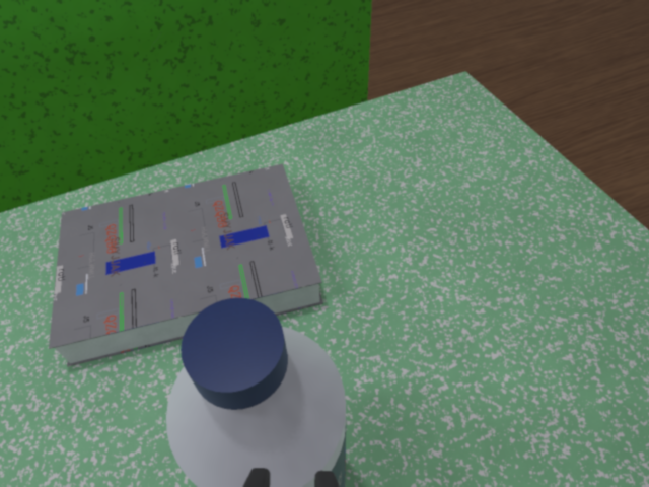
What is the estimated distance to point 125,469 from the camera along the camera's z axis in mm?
266

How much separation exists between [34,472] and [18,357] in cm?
8.0

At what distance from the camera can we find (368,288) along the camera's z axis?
13.24 inches

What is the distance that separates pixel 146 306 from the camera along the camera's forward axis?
0.987 feet

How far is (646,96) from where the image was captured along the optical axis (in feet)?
5.06

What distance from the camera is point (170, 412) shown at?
0.17 meters

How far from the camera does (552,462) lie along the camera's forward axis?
0.870 ft

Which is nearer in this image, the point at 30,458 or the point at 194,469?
the point at 194,469

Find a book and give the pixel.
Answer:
(177,262)

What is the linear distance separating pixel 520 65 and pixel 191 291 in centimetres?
167.5

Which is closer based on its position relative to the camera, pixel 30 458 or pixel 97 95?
pixel 30 458

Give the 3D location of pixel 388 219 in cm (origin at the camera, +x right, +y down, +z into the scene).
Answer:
(4.8, -1.8, 37.5)

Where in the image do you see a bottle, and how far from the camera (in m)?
[255,401], 0.139 m

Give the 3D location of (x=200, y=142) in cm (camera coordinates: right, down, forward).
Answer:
(-18.0, -14.6, 69.7)

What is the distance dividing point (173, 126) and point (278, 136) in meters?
0.28

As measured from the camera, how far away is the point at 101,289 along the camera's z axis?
0.31m

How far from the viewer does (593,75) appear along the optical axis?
162.1 centimetres

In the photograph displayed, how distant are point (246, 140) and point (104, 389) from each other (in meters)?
0.24
